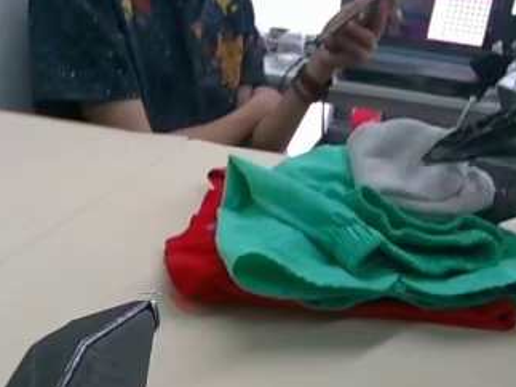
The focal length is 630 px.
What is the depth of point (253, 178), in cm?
42.9
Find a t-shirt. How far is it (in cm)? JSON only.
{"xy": [120, 29], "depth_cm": 89.1}
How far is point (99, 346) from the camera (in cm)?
7.7
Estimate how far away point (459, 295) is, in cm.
37.1
